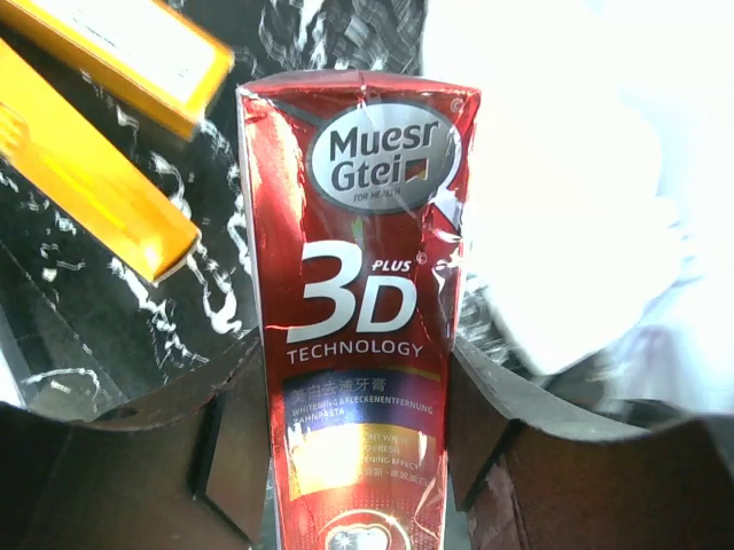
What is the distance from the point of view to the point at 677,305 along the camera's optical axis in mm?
544

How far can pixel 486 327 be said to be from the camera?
40.3 centimetres

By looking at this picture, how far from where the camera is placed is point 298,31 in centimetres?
32.2

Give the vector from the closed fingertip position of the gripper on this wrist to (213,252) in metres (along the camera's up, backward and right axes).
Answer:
(0.037, -0.145, -0.100)

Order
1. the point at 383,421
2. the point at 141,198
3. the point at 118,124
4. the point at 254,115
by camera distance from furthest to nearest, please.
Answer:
the point at 118,124 → the point at 141,198 → the point at 383,421 → the point at 254,115

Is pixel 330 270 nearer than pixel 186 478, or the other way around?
pixel 186 478

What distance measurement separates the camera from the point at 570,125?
0.408 metres

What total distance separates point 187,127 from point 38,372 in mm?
164

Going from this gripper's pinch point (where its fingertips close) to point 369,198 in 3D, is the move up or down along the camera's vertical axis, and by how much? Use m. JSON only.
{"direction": "up", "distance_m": 0.037}

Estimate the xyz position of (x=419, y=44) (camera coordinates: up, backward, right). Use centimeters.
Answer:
(19.6, -37.1, 4.2)

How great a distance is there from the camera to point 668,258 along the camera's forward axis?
506 millimetres

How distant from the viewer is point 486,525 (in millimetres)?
85

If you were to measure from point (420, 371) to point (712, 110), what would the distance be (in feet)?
1.674

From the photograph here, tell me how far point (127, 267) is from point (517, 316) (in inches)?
12.41

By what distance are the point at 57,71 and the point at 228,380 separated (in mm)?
261

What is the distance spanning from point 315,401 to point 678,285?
586 millimetres

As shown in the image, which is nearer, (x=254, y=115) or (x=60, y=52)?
(x=254, y=115)

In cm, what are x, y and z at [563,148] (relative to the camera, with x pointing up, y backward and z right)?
(11.6, -39.4, 17.3)

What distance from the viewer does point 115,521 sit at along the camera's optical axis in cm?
5.1

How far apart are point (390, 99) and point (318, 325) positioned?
0.178 feet

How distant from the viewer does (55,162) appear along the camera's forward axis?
213mm

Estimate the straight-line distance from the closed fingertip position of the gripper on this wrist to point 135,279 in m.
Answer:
0.189

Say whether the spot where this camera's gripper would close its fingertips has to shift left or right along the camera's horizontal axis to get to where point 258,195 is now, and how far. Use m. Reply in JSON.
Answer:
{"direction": "left", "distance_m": 0.022}

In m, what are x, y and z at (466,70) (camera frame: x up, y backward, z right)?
(0.177, -0.376, 0.082)

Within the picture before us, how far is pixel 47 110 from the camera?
8.35 inches

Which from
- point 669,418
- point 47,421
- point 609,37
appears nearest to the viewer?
point 47,421

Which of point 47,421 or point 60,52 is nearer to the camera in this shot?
point 47,421
